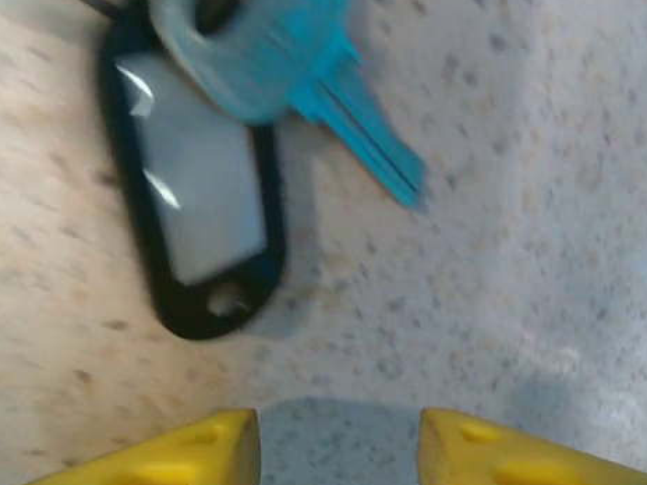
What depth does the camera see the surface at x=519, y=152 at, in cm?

About 10cm

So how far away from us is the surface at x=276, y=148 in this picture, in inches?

About 3in

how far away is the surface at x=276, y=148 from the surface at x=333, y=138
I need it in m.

About 0.01m

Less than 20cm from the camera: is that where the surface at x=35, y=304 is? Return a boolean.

True

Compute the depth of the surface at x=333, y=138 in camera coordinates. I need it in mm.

About 81mm

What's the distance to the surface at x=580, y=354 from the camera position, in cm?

About 16cm

